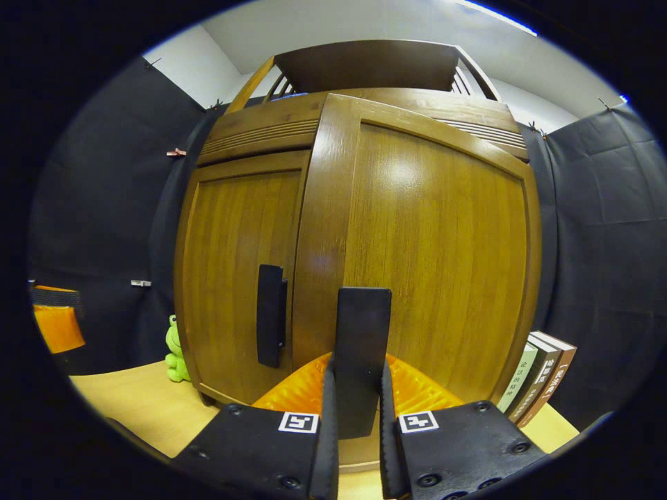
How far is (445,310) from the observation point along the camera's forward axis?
0.171m

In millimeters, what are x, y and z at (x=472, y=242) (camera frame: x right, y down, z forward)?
(127, -8, 175)

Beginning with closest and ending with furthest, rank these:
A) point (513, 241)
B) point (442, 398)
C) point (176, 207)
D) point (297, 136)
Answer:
point (442, 398) → point (513, 241) → point (297, 136) → point (176, 207)

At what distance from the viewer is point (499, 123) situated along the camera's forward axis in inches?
8.54

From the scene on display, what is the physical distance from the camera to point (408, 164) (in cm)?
16.5

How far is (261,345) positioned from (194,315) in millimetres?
168

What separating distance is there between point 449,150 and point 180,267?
1.408 feet

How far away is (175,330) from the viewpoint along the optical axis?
1.444ft

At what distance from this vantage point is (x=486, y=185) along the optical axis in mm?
175

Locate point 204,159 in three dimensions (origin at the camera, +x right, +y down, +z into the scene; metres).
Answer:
(-0.251, -0.196, 0.343)

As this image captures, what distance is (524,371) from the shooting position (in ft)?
0.805

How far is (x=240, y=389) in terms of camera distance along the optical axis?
29.5 centimetres

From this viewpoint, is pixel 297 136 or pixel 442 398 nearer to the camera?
pixel 442 398

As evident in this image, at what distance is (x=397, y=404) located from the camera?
0.070 metres

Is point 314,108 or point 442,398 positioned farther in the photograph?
point 314,108

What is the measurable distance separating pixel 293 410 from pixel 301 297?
9.0 centimetres

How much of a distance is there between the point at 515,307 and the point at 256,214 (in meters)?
0.360

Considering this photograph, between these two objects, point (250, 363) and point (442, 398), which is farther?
point (250, 363)

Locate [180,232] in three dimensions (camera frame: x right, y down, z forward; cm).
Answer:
(-27.4, -3.7, 33.0)

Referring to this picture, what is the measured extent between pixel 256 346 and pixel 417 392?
27.0cm

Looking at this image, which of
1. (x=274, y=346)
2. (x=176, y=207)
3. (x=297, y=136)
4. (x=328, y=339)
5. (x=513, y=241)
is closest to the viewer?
(x=328, y=339)

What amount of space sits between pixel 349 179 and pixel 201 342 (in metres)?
0.378

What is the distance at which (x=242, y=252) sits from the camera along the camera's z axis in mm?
298
